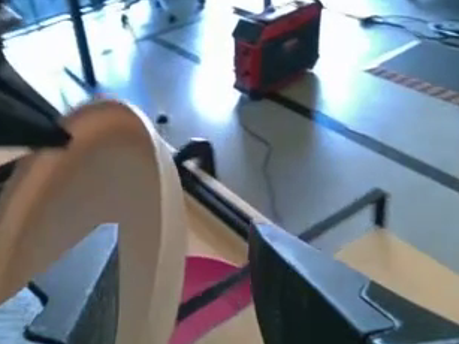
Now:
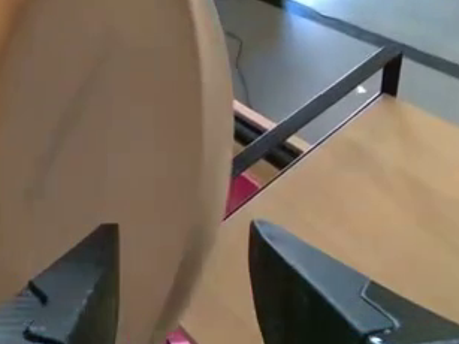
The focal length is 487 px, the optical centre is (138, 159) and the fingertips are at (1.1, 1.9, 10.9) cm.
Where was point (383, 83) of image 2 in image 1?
[374, 215]
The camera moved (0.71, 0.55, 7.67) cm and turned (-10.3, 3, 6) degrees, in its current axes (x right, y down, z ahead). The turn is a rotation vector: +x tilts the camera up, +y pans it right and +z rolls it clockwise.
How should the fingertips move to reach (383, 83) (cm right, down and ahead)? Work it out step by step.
Same point in image 1: (374, 215)
Lens distortion: small
Without the rotation = (374, 215) rotated by (10.3, -3, -6) degrees = (343, 104)
Shift in x = 343 - 383 = -40 px
Pixels from centre = 343 - 138 = 205 px
Depth = (focal length × move right - pixels from centre × move ahead) / shift = (487 × 0.71 - 205 × 7.67) / (-40) = (345.77 - 1572.35) / (-40) = -1226.58 / (-40) = 30.7 cm
Right of the camera = (x - centre x) × depth / focal length = (383 - 138) × 30.7 / 487 = 15.4 cm
Down from the camera = (y - centre y) × depth / focal length = (83 - 159) × 30.7 / 487 = -4.8 cm
Offset = (right, down, depth) - fingertips = (15.4, -4.8, 30.7) - (1.1, 1.9, 10.9) = (14.3, -6.7, 19.8) cm
Between the fingers? no
